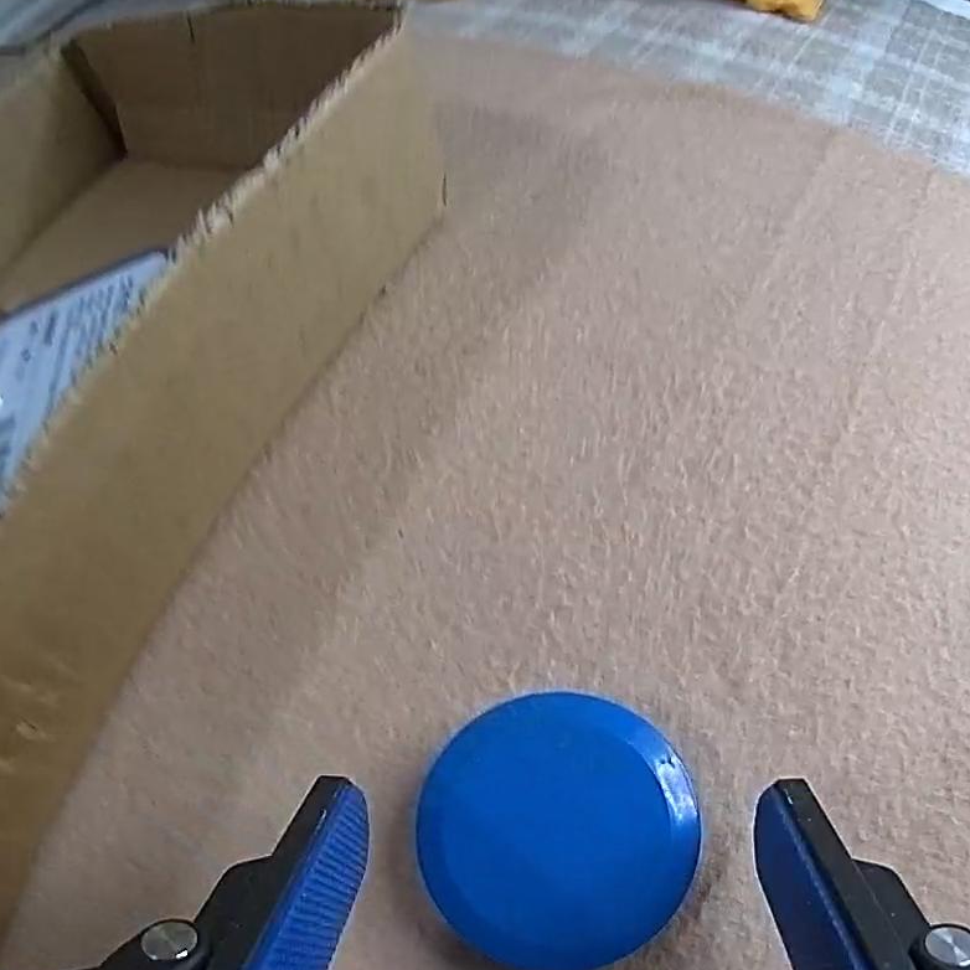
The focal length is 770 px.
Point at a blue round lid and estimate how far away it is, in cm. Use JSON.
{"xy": [557, 815], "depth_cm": 12.7}
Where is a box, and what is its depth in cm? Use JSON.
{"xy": [68, 176], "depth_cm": 21.0}
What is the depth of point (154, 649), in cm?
15.7
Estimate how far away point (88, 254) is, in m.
0.20
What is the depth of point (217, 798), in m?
0.14
